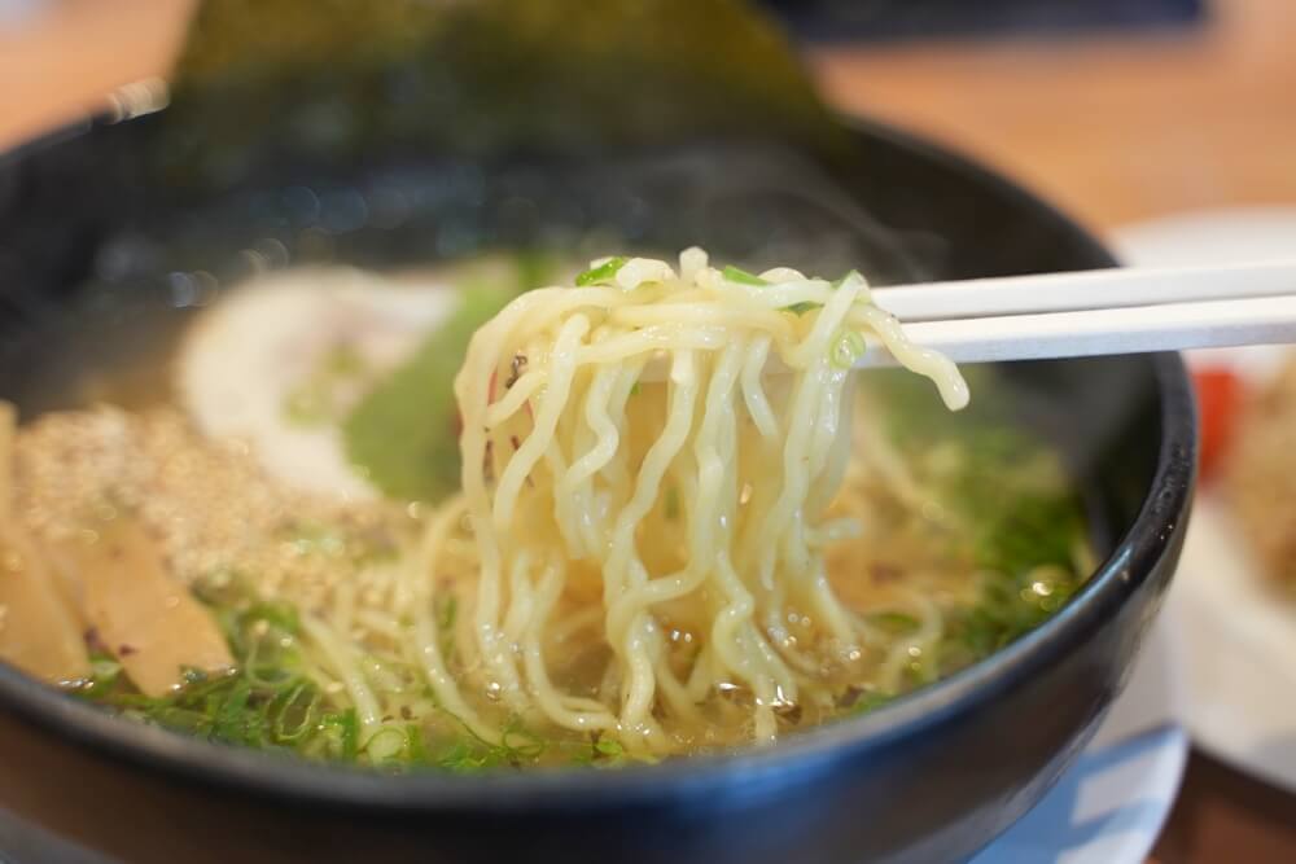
The estimated width of the sliced bamboo shoot at 145,610 is 0.016 m.
Of the sliced bamboo shoot at 145,610 and the red garnish on plate at 1216,415, the one in front from the camera's view is the sliced bamboo shoot.
